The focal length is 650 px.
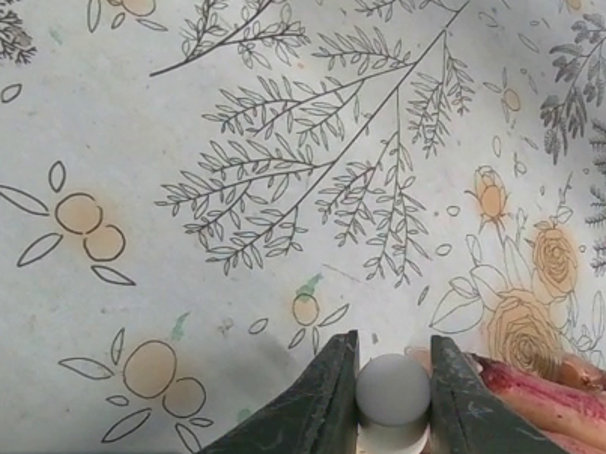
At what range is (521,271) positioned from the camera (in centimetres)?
22.2

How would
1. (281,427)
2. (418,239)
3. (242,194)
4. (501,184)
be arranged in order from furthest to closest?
1. (501,184)
2. (418,239)
3. (242,194)
4. (281,427)

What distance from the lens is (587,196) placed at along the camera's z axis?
0.847ft

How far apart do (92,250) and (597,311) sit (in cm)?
18.8

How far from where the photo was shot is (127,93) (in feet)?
0.531

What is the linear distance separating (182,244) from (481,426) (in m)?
0.092

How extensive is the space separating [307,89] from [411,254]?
5.8 centimetres

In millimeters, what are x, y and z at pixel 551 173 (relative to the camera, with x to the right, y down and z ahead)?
(99, -21, 248)

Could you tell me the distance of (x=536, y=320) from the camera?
21.9cm

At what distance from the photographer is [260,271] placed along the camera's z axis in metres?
0.167

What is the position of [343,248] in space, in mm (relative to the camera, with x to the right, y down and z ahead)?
(12, 6, 182)

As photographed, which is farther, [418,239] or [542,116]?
[542,116]

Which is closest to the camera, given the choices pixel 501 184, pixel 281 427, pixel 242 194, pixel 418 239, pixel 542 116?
pixel 281 427

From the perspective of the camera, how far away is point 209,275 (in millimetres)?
159

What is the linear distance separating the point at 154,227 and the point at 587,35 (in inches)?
9.31

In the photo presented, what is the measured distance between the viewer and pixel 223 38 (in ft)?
0.595

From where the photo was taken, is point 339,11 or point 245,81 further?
point 339,11

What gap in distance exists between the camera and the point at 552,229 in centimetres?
23.9

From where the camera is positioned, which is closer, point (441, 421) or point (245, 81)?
point (441, 421)

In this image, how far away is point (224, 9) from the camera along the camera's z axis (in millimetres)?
185

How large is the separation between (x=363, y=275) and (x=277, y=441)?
103 millimetres

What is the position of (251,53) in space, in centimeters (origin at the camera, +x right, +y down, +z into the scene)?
(-1.3, -4.8, 18.6)

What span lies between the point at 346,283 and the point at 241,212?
3.5cm
